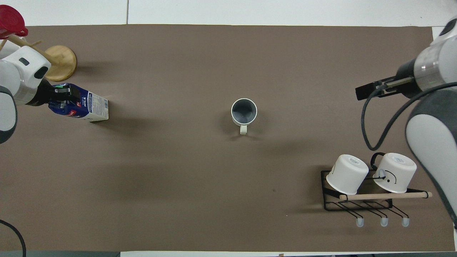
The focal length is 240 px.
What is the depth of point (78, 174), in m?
0.841
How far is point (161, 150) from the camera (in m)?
0.849
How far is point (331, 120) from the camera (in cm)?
85.2
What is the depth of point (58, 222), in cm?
81.4
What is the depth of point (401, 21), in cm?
90.5
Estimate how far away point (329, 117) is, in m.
0.854
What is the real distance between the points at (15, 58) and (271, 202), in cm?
78.4
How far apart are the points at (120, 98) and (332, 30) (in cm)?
80.2
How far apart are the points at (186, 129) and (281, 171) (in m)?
0.360
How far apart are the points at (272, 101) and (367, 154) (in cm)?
37.1
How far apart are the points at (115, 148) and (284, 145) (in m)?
0.585
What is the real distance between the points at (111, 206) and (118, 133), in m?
0.247
